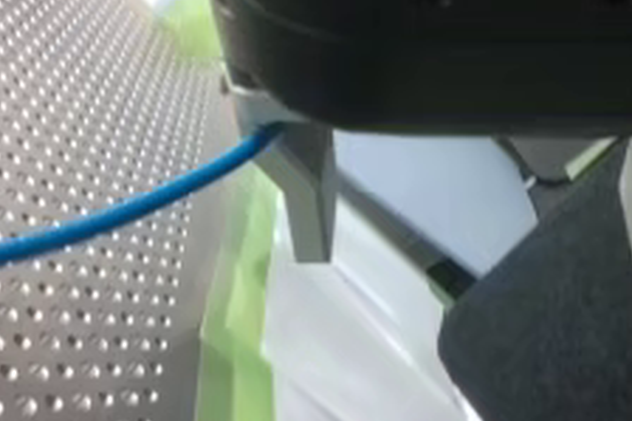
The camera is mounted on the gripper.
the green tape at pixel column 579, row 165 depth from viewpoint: 1377 millimetres
